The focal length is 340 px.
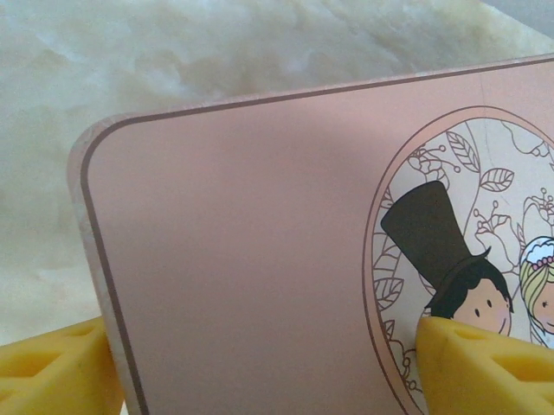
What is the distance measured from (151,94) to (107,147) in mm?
112

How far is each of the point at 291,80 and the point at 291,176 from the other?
132 millimetres

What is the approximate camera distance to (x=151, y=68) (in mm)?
174

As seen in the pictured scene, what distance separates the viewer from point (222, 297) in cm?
7.7

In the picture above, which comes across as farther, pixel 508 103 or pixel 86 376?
pixel 508 103

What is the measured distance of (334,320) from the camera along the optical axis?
8.6cm

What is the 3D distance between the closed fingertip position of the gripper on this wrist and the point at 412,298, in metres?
0.040

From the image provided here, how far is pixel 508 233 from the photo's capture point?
11.0 cm

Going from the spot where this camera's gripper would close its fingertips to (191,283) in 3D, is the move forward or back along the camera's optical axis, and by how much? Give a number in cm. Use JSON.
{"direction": "back", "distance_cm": 1.8}

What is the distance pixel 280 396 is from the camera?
0.260 feet

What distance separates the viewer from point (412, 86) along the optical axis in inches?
4.11

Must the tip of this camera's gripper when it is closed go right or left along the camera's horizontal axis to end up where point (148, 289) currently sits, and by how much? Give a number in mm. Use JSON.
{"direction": "left", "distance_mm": 27}

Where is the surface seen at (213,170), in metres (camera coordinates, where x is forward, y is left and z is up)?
(0.079, 0.013, 0.009)

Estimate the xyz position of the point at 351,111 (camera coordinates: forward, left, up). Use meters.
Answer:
(0.095, -0.022, 0.027)

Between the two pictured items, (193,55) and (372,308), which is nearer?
(372,308)

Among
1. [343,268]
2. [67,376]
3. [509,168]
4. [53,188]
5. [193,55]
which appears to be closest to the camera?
[67,376]

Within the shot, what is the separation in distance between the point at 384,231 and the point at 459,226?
0.091 ft

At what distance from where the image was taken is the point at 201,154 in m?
0.079

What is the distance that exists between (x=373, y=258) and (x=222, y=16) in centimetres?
16.9

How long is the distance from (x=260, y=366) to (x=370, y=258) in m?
0.040

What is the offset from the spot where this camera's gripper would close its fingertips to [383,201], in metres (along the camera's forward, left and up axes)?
(0.002, -0.031, 0.037)

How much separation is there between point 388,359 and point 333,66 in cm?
17.8

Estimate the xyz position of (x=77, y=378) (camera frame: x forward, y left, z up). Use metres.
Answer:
(0.069, 0.039, -0.034)

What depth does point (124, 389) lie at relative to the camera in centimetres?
6.9

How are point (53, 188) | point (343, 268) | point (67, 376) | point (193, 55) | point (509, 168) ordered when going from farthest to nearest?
1. point (193, 55)
2. point (53, 188)
3. point (509, 168)
4. point (343, 268)
5. point (67, 376)

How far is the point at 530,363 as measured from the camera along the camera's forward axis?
2.78 inches

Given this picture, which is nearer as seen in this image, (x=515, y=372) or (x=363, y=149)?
(x=515, y=372)
